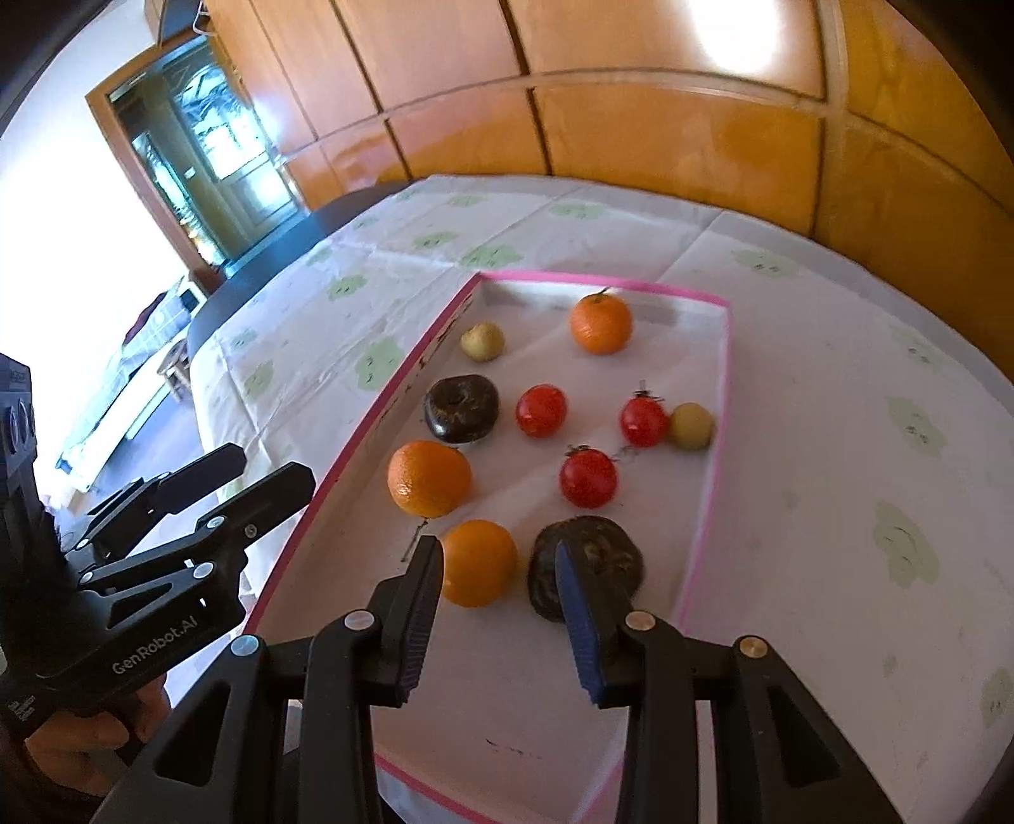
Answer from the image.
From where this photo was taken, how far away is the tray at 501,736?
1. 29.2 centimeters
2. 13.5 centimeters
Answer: 2
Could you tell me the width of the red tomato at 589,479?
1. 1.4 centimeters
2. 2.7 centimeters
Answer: 2
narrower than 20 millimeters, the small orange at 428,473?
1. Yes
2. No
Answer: 2
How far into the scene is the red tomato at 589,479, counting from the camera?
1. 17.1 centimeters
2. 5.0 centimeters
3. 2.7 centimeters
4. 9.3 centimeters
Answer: 1
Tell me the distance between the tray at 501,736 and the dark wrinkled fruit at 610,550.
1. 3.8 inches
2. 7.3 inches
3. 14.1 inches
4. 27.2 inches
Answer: 1
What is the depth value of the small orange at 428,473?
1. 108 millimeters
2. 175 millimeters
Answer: 2
